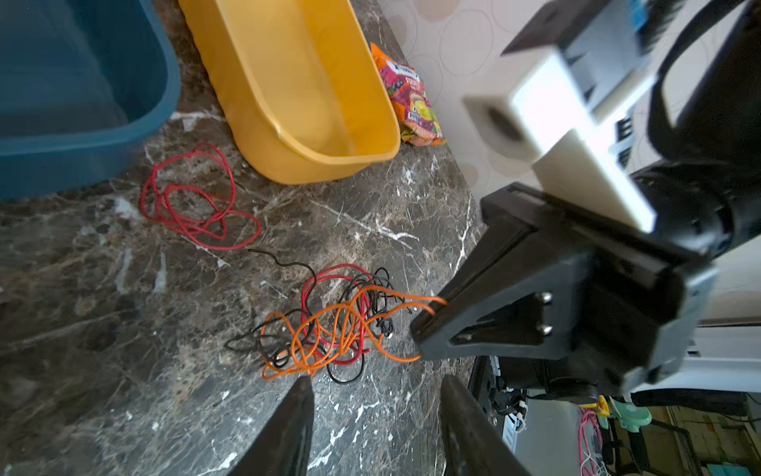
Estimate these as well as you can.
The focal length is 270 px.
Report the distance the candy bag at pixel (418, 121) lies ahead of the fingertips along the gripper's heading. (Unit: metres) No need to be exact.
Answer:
0.38 m ahead.
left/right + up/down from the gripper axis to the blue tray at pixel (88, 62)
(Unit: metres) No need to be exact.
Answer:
It's 0.17 m to the left and 0.10 m up in the gripper's frame.
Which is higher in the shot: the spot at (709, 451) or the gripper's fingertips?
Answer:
The gripper's fingertips are higher in the shot.
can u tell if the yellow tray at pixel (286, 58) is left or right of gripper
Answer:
Left.
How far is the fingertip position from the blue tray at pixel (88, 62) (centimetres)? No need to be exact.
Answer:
Something like 24 cm.
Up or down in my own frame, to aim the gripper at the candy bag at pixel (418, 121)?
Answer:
The gripper should go up.
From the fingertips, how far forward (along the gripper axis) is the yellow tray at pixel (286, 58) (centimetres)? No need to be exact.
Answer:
That'd be 27 cm.
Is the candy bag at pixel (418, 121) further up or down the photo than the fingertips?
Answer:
In the photo, the candy bag at pixel (418, 121) appears further up.
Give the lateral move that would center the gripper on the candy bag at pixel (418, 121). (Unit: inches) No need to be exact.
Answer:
Best guess: 3 in to the right.
